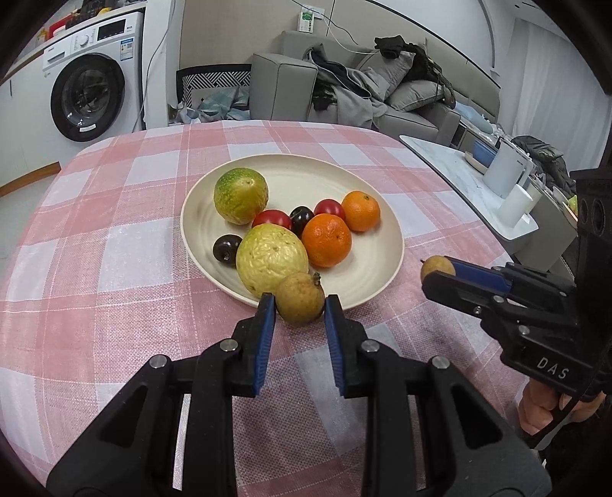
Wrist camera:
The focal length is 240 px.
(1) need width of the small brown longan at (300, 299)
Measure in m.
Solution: 0.025 metres
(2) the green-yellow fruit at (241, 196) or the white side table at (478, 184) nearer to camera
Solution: the green-yellow fruit
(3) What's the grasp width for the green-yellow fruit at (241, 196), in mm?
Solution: 46 millimetres
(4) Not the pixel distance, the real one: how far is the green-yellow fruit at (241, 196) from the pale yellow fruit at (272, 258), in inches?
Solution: 2.6 inches
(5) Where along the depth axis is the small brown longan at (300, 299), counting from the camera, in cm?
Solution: 11.1 centimetres
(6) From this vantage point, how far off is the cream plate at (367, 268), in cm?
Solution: 19.8 centimetres
